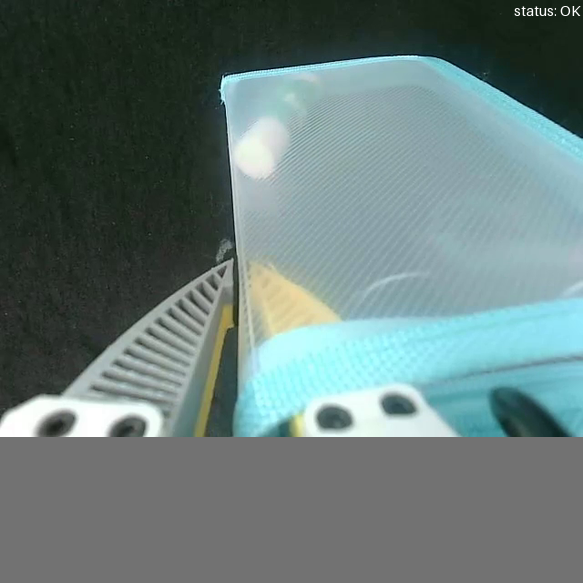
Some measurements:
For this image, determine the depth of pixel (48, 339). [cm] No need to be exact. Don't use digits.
Twenty-seven centimetres
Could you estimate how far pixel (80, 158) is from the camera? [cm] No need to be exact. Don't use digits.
Twenty-five centimetres
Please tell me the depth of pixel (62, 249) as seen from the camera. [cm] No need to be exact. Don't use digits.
Twenty-six centimetres
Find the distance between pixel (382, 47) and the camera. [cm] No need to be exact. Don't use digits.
Twenty-five centimetres
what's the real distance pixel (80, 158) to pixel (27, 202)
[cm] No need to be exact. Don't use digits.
Four centimetres
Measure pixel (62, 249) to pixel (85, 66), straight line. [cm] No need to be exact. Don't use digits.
Eleven centimetres
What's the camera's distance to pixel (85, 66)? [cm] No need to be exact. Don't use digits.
Twenty-five centimetres
